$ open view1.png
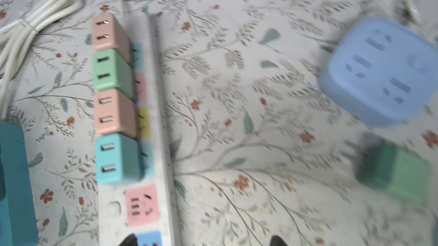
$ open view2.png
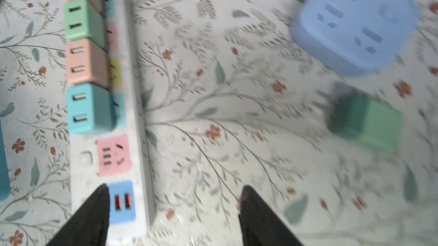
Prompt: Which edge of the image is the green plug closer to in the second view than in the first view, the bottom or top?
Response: top

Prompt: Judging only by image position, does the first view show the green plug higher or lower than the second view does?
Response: lower

